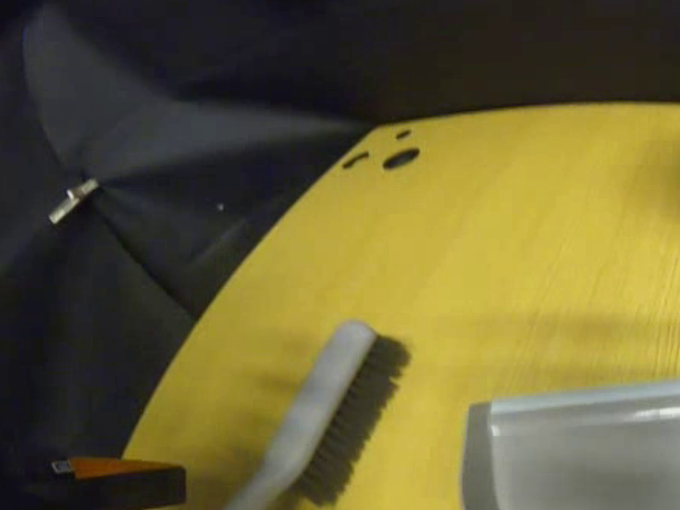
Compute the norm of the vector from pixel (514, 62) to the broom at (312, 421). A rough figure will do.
~0.44 meters
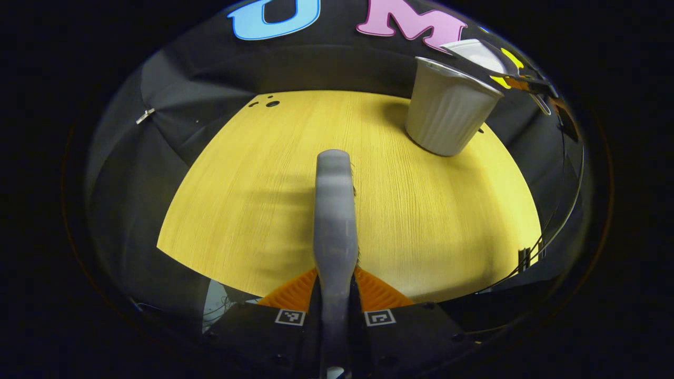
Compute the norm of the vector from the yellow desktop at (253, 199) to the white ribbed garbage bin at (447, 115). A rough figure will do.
~0.45 meters
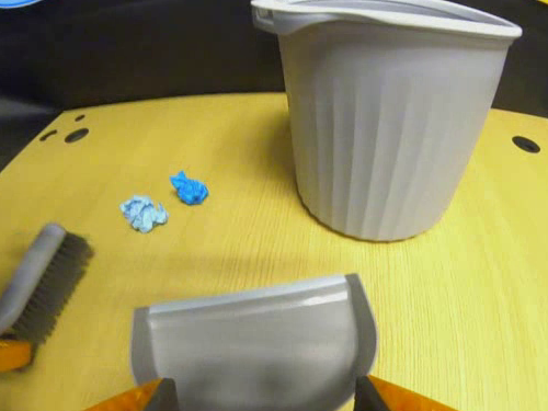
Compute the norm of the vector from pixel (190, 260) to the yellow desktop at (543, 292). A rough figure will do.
~0.36 meters
